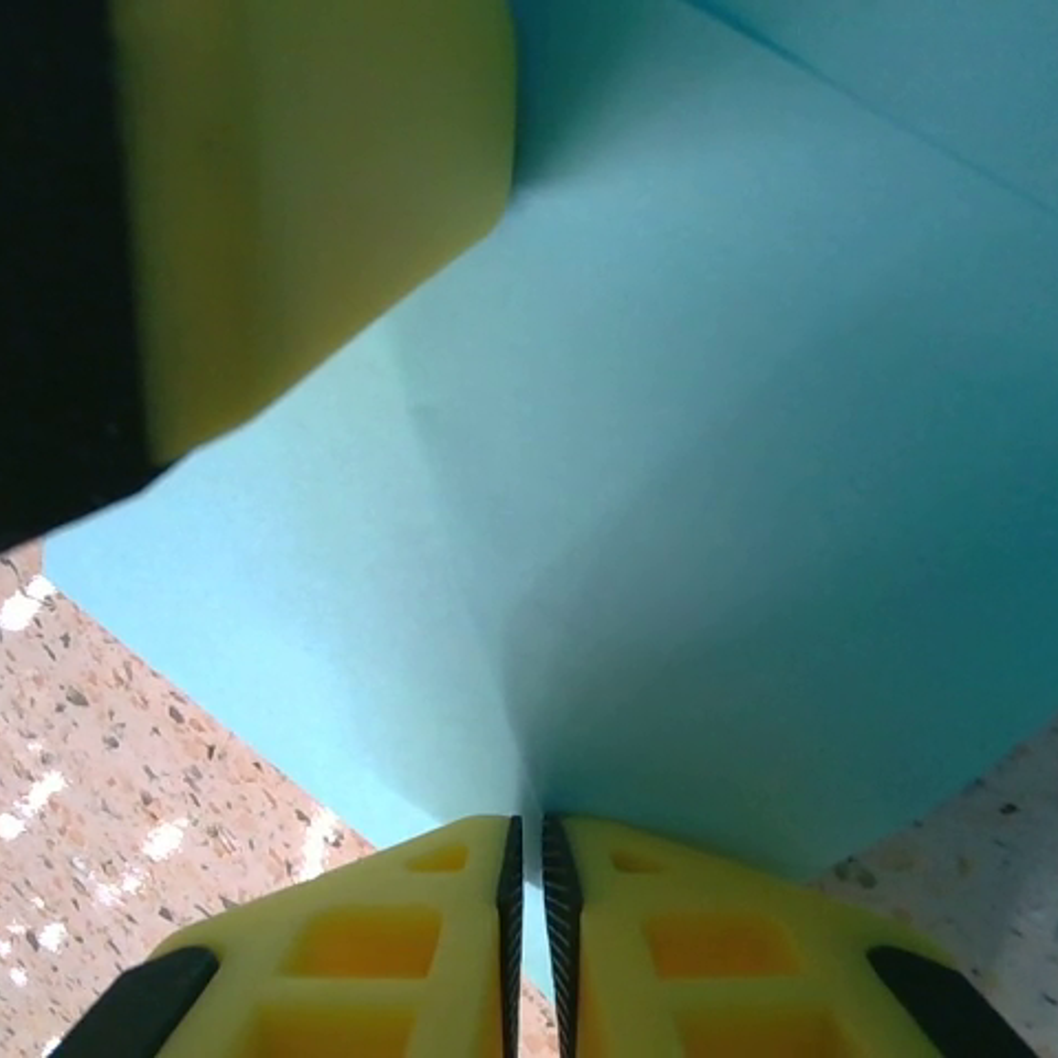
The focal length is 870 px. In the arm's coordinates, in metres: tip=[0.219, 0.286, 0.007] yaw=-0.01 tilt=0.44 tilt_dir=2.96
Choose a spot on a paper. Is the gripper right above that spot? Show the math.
Paper: at (750, 490)
Where the gripper would land: (543, 849)
Gap right in the picture ≈ 0.020 m
Gap up in the picture ≈ 0.044 m
Picture right, in the arm's axes = (cos(yaw), sin(yaw)) = (cos(-0.01), sin(-0.01)) = (1.000, -0.010)
Picture up, in the arm's axes = (-sin(yaw), cos(yaw)) = (0.010, 1.000)
Move = gap right × picture right + gap up × picture up = 0.020 × (1.000, -0.010) + 0.044 × (0.010, 1.000) = (0.020, 0.044) m
Target = tip + move = (0.219, 0.286) + (0.020, 0.044) = (0.239, 0.330) m
Length of the move = √(0.020² + 0.044²) = 0.048 m
Lined up (within 0.02 m)? 0.048 ≥ 0.02, so no
